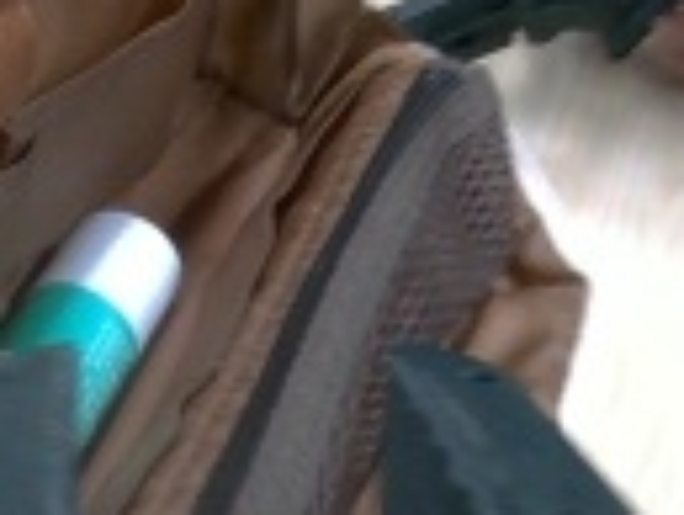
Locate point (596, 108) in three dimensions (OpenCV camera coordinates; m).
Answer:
(0.080, -0.047, 0.403)

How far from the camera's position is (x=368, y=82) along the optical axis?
272 mm

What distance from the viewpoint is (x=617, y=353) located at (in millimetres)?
314

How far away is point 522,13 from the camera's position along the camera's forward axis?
1.137ft

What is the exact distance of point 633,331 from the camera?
1.060 ft

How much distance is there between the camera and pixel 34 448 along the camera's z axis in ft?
0.270

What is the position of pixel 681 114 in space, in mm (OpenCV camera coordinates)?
(110, -47, 420)

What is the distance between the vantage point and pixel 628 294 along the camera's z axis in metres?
0.335

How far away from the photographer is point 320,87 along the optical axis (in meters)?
0.276

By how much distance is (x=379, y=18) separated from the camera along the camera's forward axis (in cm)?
28.3

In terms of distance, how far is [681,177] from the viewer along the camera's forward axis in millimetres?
391
